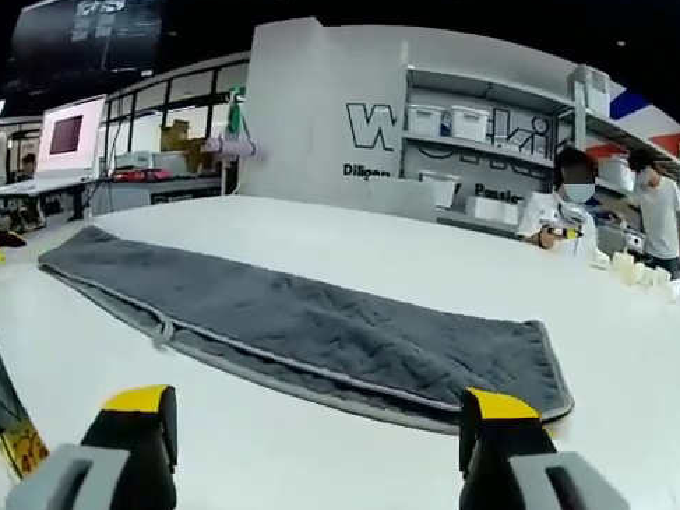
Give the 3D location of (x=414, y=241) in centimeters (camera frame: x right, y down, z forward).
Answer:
(20.1, -3.7, 78.0)

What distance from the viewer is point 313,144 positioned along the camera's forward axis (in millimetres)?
2822

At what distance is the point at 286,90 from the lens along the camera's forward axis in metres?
2.646

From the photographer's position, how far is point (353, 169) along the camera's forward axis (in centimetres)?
281.5

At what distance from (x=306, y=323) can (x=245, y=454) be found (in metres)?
0.144

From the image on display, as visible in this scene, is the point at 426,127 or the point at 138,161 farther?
the point at 138,161

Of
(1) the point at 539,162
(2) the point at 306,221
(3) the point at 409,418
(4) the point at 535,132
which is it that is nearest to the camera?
(3) the point at 409,418

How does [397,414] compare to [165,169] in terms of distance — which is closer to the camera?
[397,414]

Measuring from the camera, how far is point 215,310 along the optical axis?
27.3 centimetres

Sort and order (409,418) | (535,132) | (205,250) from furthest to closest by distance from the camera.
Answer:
(535,132), (205,250), (409,418)

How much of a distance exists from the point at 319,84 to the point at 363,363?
300.6 centimetres

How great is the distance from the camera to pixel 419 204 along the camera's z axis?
1670 millimetres

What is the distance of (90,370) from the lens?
0.166m

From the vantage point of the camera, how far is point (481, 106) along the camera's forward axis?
7.535 ft

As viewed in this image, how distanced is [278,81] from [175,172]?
4.688 ft

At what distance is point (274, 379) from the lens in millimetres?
208

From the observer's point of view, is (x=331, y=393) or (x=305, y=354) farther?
(x=305, y=354)

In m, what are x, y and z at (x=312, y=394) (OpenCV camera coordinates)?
(-0.019, 0.104, 0.200)

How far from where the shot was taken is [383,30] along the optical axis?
7.660ft

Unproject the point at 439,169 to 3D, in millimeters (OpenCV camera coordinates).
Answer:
(943, -796, 2586)

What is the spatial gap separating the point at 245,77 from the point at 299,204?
3223mm

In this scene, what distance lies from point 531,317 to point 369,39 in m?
3.049

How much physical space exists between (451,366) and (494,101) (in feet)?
9.508
